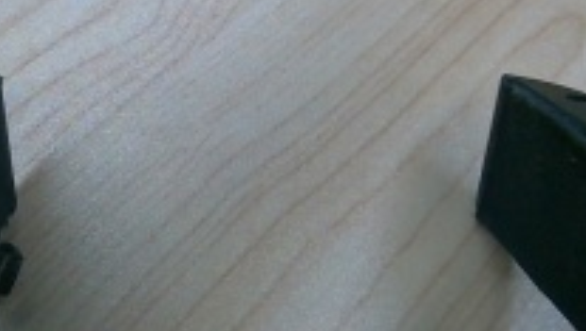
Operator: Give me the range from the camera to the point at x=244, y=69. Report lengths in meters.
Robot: approximately 0.111 meters
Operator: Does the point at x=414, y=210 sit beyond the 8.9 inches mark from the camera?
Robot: no
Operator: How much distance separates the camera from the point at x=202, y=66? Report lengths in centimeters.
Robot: approximately 11.0 centimeters
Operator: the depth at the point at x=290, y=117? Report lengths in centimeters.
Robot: approximately 10.9 centimeters
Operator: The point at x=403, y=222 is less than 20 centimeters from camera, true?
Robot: yes
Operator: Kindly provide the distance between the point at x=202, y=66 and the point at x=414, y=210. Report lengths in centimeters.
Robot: approximately 4.4 centimeters
